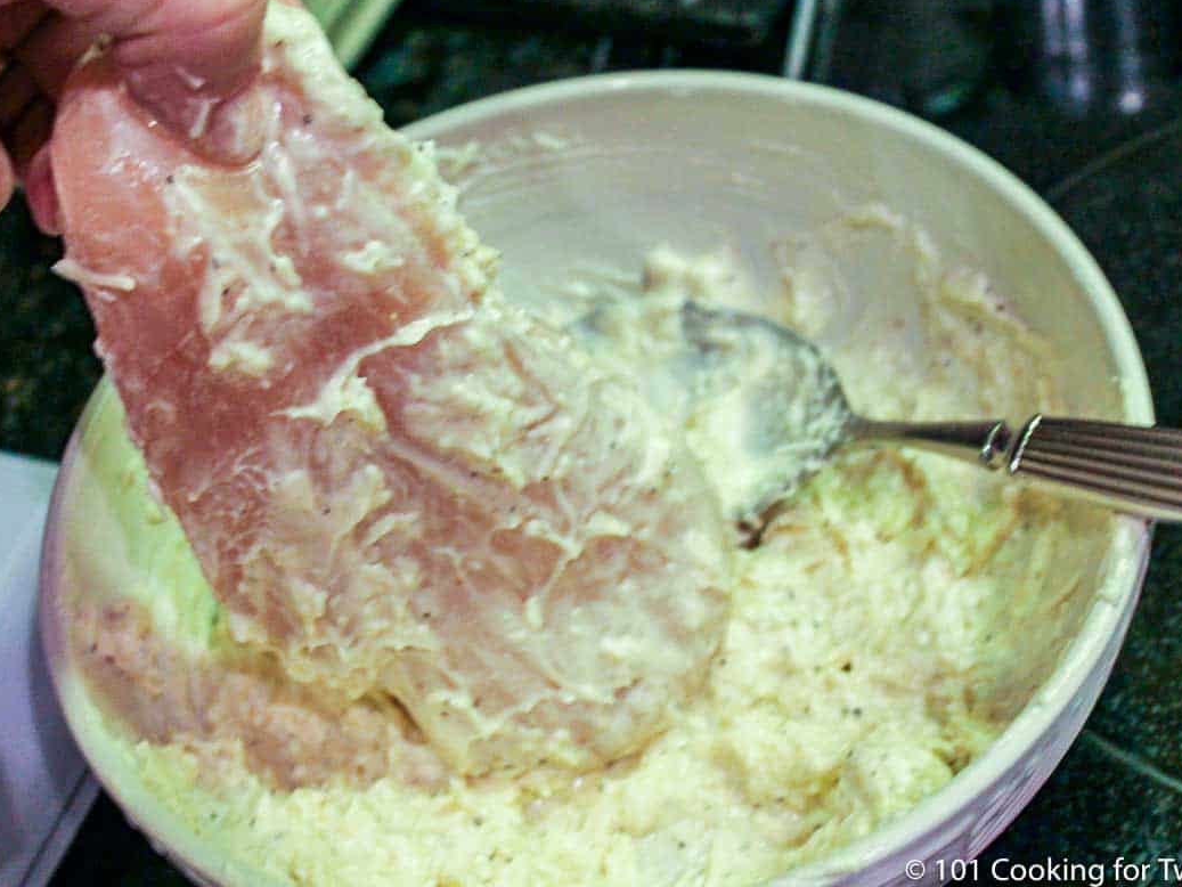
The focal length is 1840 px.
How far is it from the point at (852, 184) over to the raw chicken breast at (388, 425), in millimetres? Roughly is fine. 136
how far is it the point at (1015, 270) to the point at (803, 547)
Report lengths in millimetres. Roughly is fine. 70
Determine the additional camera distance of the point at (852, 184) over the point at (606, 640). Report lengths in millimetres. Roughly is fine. 60
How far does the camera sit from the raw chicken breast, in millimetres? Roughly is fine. 324
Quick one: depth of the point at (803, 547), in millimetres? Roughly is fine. 378
